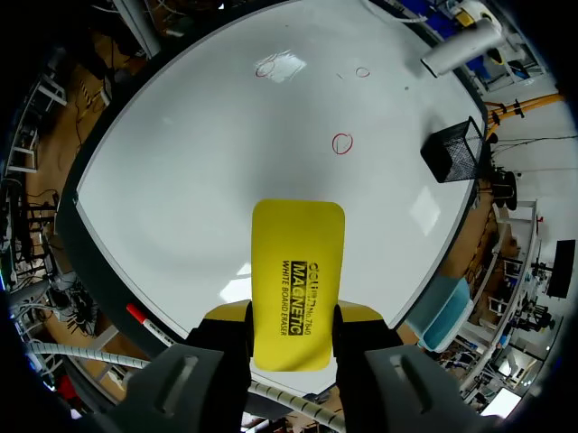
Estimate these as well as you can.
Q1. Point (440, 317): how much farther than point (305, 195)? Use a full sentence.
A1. Taking point (305, 195) as the reference, point (440, 317) is farther away by 0.811 m.

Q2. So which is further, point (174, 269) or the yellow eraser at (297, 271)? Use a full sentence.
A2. Looking at point (174, 269) and the yellow eraser at (297, 271), the one further back is point (174, 269).

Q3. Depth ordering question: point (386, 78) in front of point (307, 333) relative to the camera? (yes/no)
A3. No.

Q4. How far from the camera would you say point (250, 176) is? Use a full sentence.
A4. The camera is separated from point (250, 176) by 0.215 m.

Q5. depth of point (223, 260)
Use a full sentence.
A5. The image puts point (223, 260) at a depth of 0.214 m.

